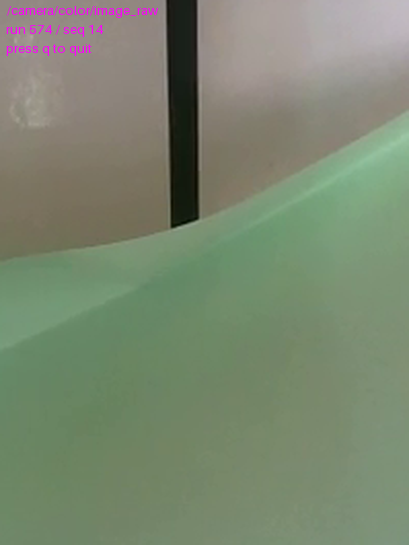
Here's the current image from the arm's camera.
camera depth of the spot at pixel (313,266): 12.3 cm.
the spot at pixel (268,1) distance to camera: 10.4 cm.
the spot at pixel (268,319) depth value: 12.6 cm.
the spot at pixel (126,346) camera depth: 12.9 cm.
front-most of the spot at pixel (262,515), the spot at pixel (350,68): The spot at pixel (350,68).
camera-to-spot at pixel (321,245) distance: 12.2 cm.
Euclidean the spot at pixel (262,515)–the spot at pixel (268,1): 8.3 cm.
